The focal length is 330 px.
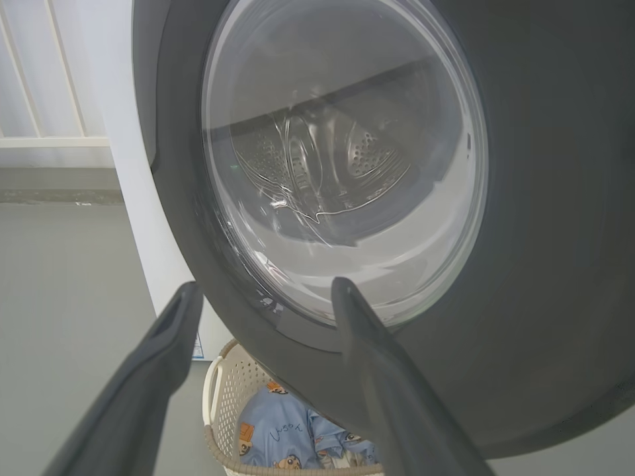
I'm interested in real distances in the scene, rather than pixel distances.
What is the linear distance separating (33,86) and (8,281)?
67.9cm

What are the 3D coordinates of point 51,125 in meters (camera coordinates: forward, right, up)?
(1.058, -0.957, 0.405)

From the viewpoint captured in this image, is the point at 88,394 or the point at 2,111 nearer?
the point at 88,394

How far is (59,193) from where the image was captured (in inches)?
42.84

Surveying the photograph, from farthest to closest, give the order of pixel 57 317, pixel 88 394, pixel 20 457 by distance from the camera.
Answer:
pixel 57 317, pixel 88 394, pixel 20 457

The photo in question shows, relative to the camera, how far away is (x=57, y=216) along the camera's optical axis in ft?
3.565

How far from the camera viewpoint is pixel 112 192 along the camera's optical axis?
43.63 inches

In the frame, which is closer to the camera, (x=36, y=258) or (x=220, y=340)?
(x=220, y=340)

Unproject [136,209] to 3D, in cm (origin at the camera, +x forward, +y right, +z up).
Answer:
(45.2, -26.3, 4.0)

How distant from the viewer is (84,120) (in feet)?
3.503

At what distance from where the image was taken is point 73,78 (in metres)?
0.987

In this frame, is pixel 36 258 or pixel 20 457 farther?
pixel 36 258

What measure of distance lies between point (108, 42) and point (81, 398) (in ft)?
1.966

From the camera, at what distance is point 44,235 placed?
38.74 inches

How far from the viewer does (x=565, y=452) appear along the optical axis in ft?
1.859

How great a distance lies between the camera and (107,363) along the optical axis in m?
0.622

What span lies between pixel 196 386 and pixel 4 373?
0.400 m

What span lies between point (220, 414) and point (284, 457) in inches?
4.26

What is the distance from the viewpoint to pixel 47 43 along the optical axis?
3.011 feet

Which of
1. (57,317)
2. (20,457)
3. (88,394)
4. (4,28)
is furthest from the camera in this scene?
(4,28)

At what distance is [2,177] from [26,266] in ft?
1.847

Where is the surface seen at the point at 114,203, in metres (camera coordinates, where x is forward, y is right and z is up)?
(1.165, -0.768, 0.130)

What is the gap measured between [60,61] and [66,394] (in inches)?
40.44
